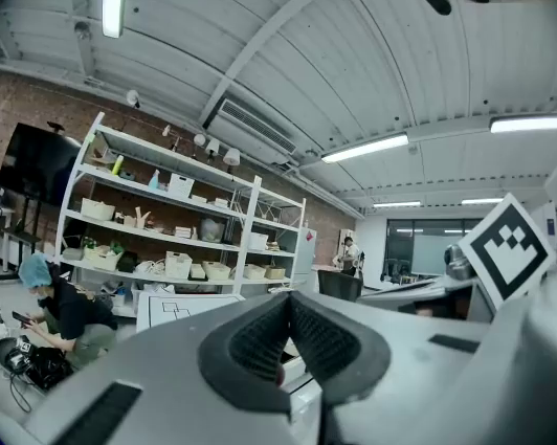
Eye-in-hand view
Operator: Ranking the surface at <198, 249> and the surface at <329, 80> by distance from the camera, which comes out farther? Answer in a sentence.
Robot: The surface at <198, 249> is more distant.
Operator: Give the depth of the surface at <406, 253> relative to the camera. Answer in a sentence.
Robot: The surface at <406, 253> sits about 14.3 ft away.
Operator: Is the camera more than 2.9 ft away from the surface at <397, 120>? Write 1 for yes and 0 for no.
Robot: 1
